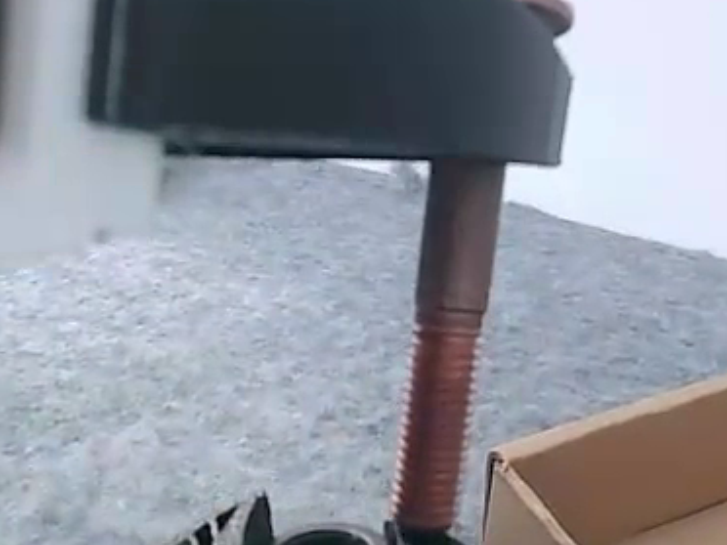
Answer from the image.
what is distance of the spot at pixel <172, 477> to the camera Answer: About 10.5 in
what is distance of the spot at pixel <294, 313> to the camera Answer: About 14.7 in
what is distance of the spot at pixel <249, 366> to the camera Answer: About 13.0 in
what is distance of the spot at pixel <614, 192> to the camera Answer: About 18.3 in
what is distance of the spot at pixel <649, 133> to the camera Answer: About 17.5 in
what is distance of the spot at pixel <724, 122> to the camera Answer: About 16.5 in
